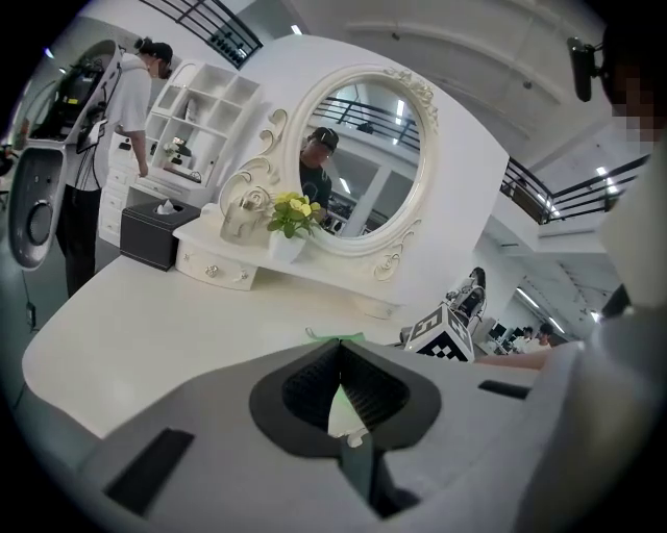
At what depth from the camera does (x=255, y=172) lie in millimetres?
326

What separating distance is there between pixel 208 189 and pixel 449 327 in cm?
191.3

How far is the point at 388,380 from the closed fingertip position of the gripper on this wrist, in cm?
5.1

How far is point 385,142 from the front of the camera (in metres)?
2.553

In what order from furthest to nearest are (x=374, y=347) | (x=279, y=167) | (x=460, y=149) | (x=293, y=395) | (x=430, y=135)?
(x=460, y=149) → (x=430, y=135) → (x=279, y=167) → (x=374, y=347) → (x=293, y=395)

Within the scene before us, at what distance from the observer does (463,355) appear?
0.135 meters

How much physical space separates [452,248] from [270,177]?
89.4 centimetres

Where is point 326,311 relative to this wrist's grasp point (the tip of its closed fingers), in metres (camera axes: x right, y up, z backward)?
(-0.033, -0.085, -0.330)

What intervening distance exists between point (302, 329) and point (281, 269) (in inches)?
5.48

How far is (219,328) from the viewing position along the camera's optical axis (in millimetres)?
212

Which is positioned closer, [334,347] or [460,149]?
[334,347]

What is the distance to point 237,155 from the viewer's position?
4.288ft

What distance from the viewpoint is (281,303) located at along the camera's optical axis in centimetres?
36.7

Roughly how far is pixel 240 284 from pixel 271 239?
0.406 ft

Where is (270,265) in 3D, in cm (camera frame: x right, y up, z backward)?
(-13.7, -0.5, -31.7)

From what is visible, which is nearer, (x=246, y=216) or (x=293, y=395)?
(x=293, y=395)

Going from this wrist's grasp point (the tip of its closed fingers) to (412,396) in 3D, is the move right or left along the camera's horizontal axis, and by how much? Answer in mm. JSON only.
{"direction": "right", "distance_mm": 21}

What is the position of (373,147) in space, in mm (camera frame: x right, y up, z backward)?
(751, 2299, -2633)

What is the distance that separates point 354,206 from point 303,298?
9.644 feet

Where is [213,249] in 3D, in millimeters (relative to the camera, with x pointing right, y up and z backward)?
(-228, 27, -250)

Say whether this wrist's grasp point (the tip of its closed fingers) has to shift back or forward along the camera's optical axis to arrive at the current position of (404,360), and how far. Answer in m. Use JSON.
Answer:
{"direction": "back", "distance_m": 0.037}

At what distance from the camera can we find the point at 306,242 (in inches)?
18.21

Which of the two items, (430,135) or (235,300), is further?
(430,135)

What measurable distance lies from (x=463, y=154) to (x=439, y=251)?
542mm

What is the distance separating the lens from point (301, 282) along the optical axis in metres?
0.512

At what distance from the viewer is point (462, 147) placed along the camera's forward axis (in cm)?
57.4

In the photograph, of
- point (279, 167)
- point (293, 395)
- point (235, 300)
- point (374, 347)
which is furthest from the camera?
point (279, 167)
